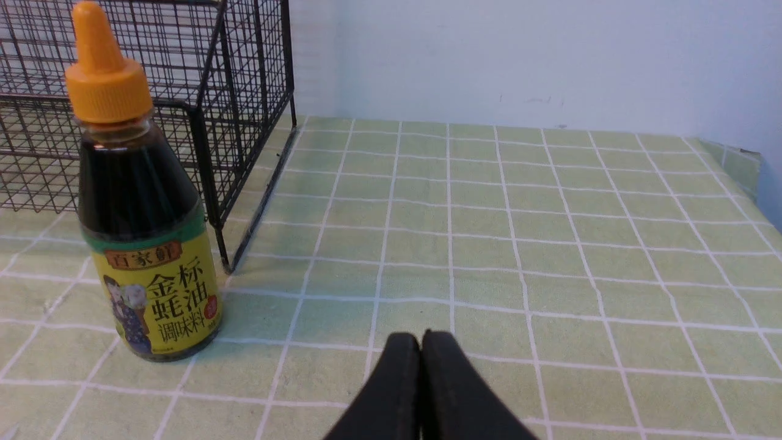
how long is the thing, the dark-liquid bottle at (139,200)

approx. 17.4 centimeters

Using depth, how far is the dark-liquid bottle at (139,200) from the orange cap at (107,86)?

approx. 5.3 centimeters

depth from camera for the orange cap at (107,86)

approx. 22.9 centimeters

